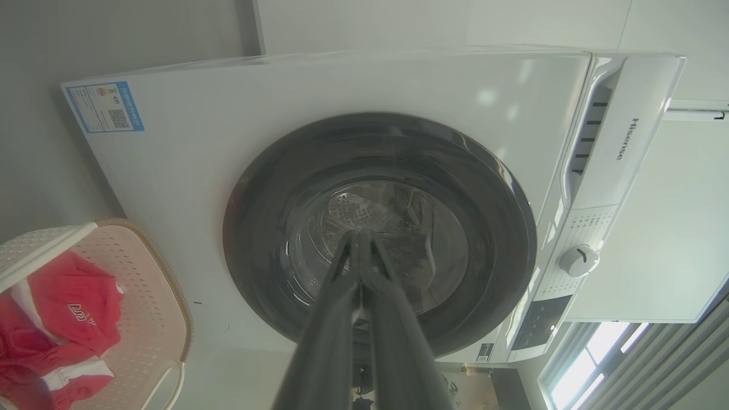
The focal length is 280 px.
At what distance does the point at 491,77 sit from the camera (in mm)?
312

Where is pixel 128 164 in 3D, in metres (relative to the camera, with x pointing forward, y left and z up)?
(0.435, 0.379, 0.088)

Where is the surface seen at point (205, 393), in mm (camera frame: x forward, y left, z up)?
(760, 445, -487)

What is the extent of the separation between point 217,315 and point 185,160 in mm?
371

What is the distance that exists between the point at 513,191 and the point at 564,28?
84.6 centimetres

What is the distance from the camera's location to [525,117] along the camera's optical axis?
332mm

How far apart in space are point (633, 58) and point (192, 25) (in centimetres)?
91.7

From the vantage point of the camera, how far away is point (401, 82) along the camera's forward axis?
32.3 cm

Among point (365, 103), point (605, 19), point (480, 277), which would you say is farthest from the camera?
point (605, 19)

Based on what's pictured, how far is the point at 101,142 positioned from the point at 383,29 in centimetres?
83.1

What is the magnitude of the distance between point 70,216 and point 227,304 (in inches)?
12.14

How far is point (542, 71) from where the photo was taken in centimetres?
31.0

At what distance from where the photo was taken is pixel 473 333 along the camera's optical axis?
1.618 ft

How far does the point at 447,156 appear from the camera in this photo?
0.344 metres

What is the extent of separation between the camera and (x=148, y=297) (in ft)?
1.544

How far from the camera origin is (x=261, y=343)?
2.154 ft

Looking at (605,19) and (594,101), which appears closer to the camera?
(594,101)

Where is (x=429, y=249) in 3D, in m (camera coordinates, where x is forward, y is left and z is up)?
(0.485, -0.112, -0.052)

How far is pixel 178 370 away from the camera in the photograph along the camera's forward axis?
1.520 ft

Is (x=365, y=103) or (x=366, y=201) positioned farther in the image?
(x=366, y=201)

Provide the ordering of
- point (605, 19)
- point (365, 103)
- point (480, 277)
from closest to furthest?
point (365, 103), point (480, 277), point (605, 19)

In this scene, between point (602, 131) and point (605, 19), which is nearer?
point (602, 131)

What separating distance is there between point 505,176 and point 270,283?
39.6cm
